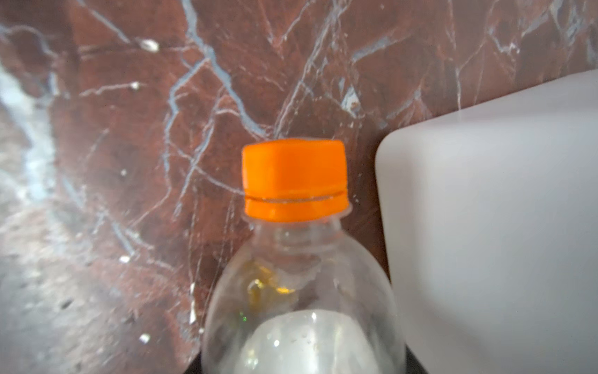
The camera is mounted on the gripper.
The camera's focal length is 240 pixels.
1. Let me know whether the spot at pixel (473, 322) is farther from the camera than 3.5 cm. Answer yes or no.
yes
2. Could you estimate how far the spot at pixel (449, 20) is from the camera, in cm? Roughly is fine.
Looks like 12 cm.
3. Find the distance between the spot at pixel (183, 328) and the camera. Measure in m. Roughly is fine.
Roughly 0.10 m from the viewpoint.
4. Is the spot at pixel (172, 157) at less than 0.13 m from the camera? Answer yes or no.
yes
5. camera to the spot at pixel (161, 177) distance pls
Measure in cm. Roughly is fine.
8 cm, roughly.
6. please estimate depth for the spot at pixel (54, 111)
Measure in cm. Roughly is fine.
7 cm.
